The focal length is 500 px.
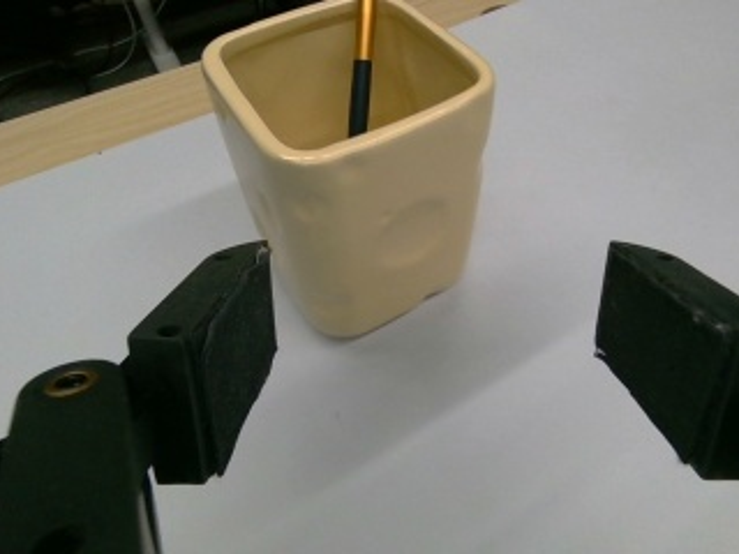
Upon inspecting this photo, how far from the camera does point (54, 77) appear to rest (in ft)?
5.14

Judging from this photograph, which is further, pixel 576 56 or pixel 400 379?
pixel 576 56

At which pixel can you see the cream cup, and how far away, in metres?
[363,174], 0.152 metres

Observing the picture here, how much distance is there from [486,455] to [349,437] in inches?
2.20

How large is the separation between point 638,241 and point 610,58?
176 millimetres

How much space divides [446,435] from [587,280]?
108 mm

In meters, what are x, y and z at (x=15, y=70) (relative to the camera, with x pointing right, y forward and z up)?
(-1.070, 1.594, 0.627)

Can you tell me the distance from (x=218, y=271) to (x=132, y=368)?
25 millimetres

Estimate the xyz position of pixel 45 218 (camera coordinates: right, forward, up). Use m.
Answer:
(-0.182, 0.295, 0.033)

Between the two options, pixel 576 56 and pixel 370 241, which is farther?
pixel 576 56

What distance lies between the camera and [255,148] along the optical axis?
0.15m

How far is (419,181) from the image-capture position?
16.8 centimetres

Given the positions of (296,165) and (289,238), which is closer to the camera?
(296,165)

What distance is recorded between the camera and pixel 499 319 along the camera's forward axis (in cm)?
23.5

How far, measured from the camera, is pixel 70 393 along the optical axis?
2.75 inches

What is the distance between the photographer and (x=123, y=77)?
1.53m

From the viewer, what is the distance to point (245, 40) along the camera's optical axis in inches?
7.36

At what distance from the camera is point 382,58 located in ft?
0.70
